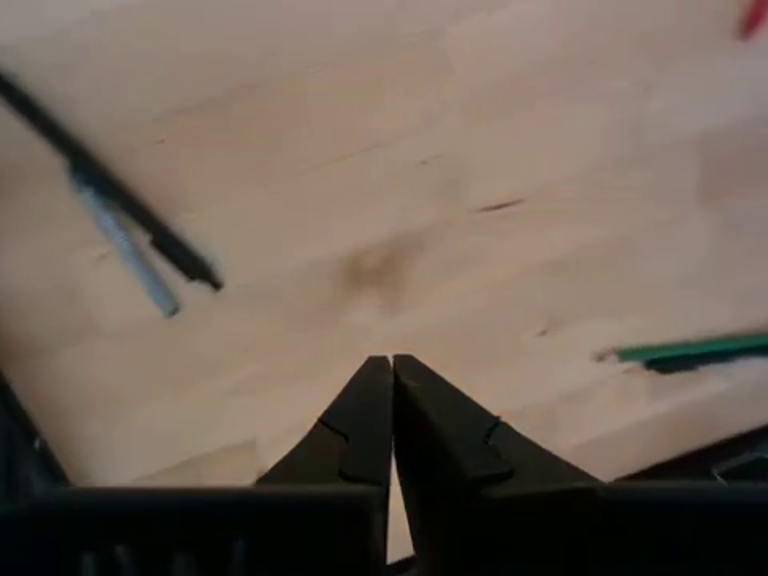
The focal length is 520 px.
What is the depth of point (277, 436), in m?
0.316
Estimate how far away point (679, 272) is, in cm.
32.3
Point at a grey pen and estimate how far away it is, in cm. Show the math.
Position in the image: (111, 224)
Endpoints: (72, 170), (173, 314)
Span in the image = √((173 - 72)² + (314 - 170)²) = 176 px
True span ≈ 8.5 cm
Depth = focal length × true span / span in the image = 520 × 8.5 / 176 = 25.1 cm
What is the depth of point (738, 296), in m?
0.337
